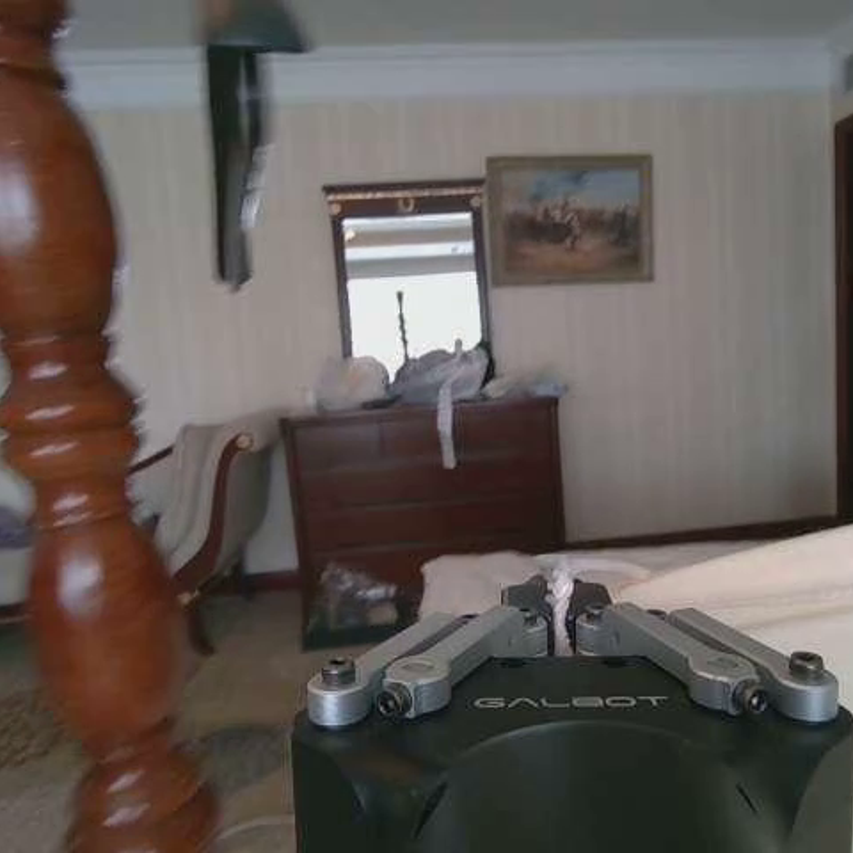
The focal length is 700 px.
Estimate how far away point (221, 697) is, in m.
2.361
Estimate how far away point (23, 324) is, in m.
0.361
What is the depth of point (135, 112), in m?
3.170
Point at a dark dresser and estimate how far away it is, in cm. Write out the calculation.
Pixel: (422, 489)
Endpoints: (296, 527), (560, 497)
Apparent size = √((560 − 296)² + (527 − 497)²) = 266 px
Actual size ≈ 114.5 cm
Distance from the camera = focal length × actual size / apparent size = 700 × 114.5 / 266 = 301.3 cm
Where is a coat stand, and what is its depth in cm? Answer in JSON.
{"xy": [64, 429], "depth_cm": 37.3}
